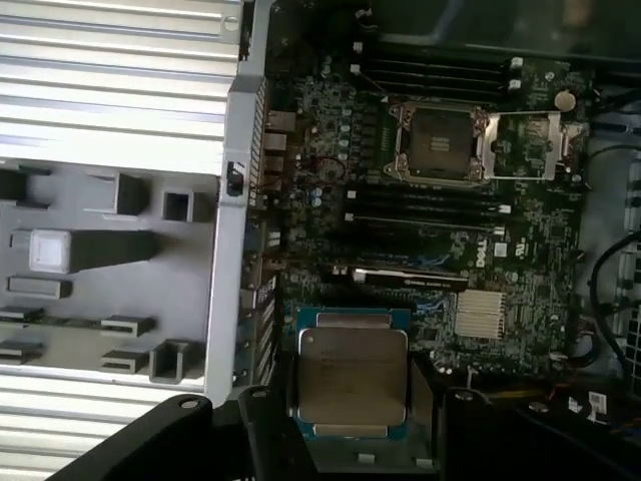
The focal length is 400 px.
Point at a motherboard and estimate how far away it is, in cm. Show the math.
Location: (426, 194)
Opposite edges: (271, 198), (579, 224)
Size in the image = √((579 - 271)² + (224 - 198)²) = 309 px
Actual size ≈ 29.7 cm
Depth = focal length · actual size / size in the image = 400 · 29.7 / 309 = 38.4 cm
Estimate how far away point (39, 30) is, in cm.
39.7
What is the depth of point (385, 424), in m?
0.156
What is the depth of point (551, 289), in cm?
38.1
